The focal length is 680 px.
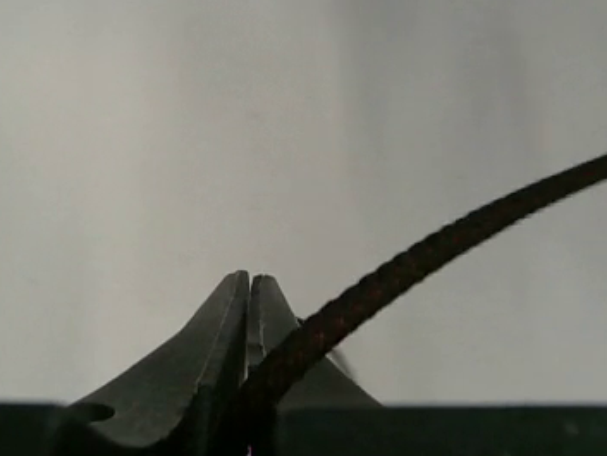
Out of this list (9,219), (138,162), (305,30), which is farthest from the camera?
(305,30)

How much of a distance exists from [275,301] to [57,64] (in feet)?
1.173

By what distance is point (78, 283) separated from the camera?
15.20 inches

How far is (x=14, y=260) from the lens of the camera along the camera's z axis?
38.0 cm

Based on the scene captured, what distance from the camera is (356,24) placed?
1.652 feet

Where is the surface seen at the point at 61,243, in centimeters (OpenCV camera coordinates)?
(-14.3, 0.9, 39.1)

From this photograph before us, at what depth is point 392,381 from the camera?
418mm

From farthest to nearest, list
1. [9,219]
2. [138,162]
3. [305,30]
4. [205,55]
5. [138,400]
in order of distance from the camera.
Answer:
[305,30], [205,55], [138,162], [9,219], [138,400]

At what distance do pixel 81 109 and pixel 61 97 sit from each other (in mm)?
15

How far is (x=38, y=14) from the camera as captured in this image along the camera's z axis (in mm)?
437

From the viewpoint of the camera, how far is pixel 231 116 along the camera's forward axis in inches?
17.69

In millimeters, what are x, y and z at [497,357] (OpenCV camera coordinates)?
(126, 84, 443)

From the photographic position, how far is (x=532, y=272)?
471 mm

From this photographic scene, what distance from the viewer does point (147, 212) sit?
0.412 metres

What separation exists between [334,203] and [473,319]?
118 mm

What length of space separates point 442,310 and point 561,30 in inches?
10.80

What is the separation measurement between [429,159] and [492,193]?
2.05 inches

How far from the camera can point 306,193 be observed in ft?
1.460

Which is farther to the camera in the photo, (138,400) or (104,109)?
(104,109)

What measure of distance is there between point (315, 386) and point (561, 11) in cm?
56.1

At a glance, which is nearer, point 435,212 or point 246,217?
point 246,217

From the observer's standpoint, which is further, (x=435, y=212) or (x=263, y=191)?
(x=435, y=212)

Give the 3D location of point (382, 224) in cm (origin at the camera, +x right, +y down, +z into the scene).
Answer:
(5.2, -0.2, 45.3)
